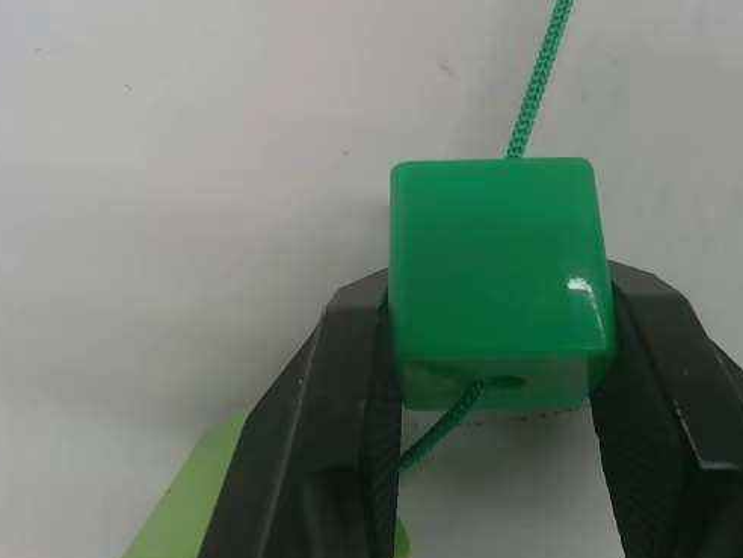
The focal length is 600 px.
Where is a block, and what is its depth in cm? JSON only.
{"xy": [500, 274], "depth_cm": 7.5}
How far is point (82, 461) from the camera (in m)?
0.10
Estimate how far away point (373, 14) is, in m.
0.12
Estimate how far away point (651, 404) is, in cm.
6.3
